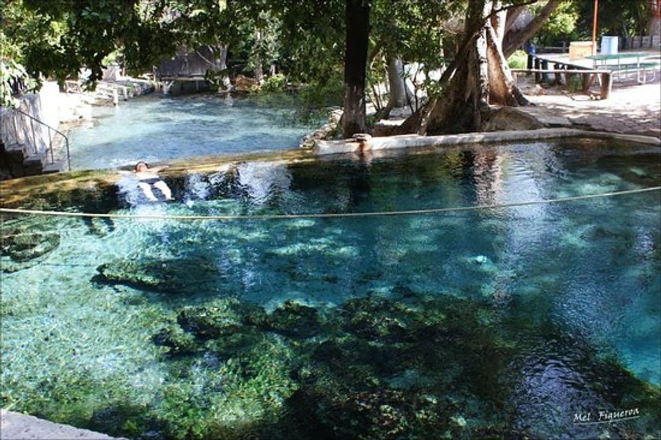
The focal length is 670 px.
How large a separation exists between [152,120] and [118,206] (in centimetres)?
1664

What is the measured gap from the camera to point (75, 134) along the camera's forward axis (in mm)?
21688

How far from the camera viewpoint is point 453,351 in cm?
531

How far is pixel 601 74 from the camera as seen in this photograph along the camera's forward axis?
610 inches

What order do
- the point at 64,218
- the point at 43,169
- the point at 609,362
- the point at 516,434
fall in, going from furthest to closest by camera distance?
1. the point at 43,169
2. the point at 64,218
3. the point at 609,362
4. the point at 516,434

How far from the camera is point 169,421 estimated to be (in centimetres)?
449

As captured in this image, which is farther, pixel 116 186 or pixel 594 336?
pixel 116 186

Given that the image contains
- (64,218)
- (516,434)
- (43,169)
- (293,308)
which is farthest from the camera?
(43,169)

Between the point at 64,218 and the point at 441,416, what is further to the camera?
the point at 64,218

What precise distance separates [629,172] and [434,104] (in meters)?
4.66

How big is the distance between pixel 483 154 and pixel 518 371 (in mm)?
6503

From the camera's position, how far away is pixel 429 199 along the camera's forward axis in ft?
29.2

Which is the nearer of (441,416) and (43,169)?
(441,416)

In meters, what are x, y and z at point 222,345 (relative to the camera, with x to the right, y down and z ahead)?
(-0.90, 1.05, 5.55)

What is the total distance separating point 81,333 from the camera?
19.1ft

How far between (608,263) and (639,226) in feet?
4.25

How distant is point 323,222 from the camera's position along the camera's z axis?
8.48 metres

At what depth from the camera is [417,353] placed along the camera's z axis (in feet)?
17.4

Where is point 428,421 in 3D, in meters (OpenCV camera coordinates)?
(0.64, 1.33, 4.38)

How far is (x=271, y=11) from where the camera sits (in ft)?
31.7

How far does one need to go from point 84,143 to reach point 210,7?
1259 centimetres

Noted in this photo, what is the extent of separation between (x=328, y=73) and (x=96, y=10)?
5433 millimetres

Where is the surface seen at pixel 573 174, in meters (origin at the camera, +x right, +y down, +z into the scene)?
(3.55, -0.66, 9.73)
